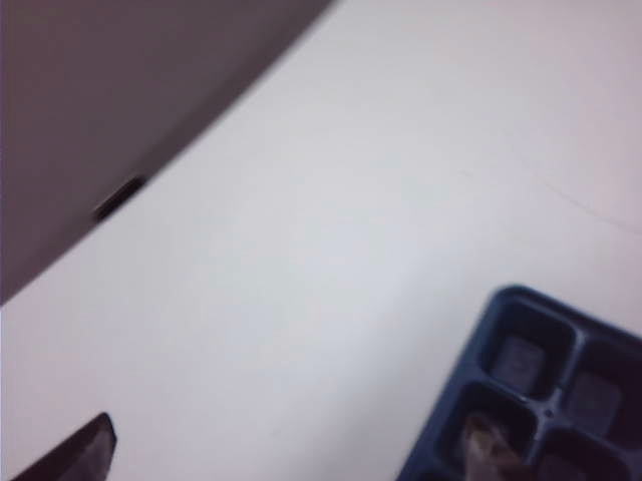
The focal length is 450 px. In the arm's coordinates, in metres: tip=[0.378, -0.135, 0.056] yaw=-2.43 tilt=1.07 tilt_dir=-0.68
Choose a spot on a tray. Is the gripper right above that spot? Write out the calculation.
Tray: pixel (561, 381)
Spot straight below the gripper: (380, 469)
Gap right in the image ~ 0.070 m
Gap up in the image ~ 0.027 m
Image right, in the arm's axes = (cos(yaw), sin(yaw)) = (cos(-2.43), sin(-2.43)) = (-0.757, -0.653)
Image up, in the arm's axes = (-sin(yaw), cos(yaw)) = (0.653, -0.757)
Move = gap right * image right + gap up * image up = 0.070 * (-0.757, -0.653) + 0.027 * (0.653, -0.757) = (-0.035, -0.066) m
New position = tip + move = (0.378, -0.135) + (-0.035, -0.066) = (0.343, -0.201) m
Distance to move = sqrt((-0.035)**2 + (-0.066)**2) = 0.075 m
Lined up (within 0.02 m)? 0.075 >= 0.02, so no
